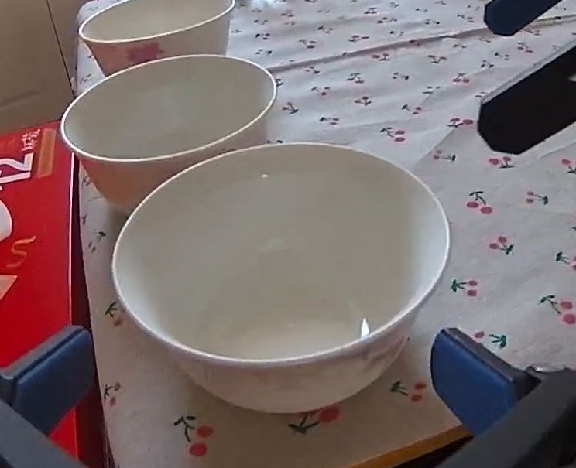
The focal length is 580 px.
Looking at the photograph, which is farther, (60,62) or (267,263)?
(60,62)

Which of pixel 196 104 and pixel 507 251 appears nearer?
pixel 507 251

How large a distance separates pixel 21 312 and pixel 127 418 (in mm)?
114

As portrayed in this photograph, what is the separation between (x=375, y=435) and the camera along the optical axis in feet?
0.606

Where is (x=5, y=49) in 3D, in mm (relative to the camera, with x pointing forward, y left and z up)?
(1166, 649, 420)

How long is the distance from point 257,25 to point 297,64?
0.098 meters

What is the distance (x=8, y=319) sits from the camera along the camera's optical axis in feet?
0.900

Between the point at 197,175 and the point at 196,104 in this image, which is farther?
the point at 196,104

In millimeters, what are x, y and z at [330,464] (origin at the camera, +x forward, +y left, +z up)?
(179, -14, -76)

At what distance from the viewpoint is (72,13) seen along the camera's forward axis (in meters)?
1.176

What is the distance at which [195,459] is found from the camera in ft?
0.606

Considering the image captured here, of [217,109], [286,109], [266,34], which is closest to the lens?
[217,109]

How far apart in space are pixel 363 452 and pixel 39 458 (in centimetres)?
13.2

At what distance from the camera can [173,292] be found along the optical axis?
0.206 m

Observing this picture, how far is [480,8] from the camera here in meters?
0.488

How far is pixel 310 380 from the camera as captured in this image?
0.158 m

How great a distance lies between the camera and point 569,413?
0.083 m

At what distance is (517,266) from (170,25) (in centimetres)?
31.5

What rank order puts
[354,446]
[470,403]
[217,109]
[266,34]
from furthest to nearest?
[266,34]
[217,109]
[354,446]
[470,403]

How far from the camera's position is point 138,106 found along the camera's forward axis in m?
0.308

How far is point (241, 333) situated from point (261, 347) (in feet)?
0.035

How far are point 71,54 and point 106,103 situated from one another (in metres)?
1.079

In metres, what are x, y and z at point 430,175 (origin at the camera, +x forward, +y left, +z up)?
(0.298, -0.075, 0.030)
